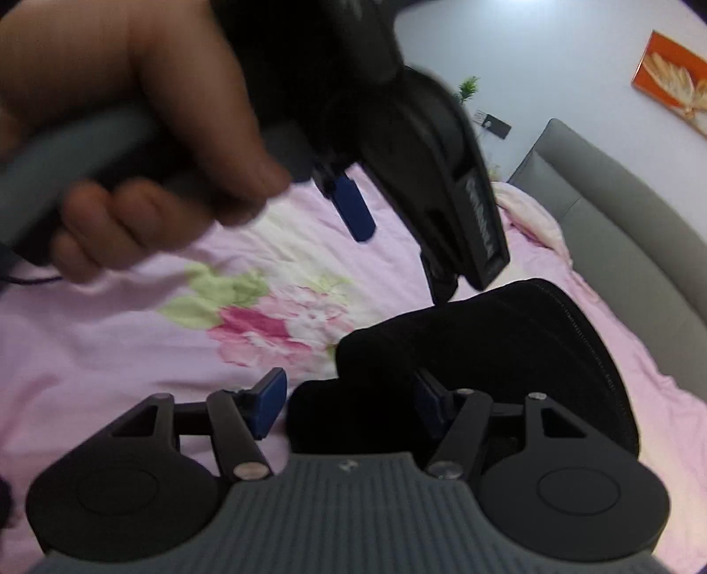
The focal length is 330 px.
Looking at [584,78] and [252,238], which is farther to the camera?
[584,78]

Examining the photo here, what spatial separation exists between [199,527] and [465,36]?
7.619 feet

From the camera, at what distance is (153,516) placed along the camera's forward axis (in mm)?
39

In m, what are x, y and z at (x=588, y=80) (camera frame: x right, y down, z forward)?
(1.113, -1.025, 1.009)

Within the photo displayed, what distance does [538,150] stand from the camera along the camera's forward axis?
1.227 m

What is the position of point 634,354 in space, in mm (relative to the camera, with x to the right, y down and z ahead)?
(727, 147, 620)

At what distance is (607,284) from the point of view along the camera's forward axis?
940 millimetres

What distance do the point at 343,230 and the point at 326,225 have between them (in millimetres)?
28

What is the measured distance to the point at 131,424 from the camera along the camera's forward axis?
6.6 centimetres

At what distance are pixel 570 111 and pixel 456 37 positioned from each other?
0.958 m

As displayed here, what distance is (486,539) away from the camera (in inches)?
1.50

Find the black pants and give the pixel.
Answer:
[508, 353]

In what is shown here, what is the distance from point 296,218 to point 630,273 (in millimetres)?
1167

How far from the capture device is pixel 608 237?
0.964m

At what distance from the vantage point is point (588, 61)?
97.8cm

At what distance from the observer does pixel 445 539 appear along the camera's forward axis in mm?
39

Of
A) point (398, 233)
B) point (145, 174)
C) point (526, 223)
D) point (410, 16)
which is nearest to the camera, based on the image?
point (145, 174)
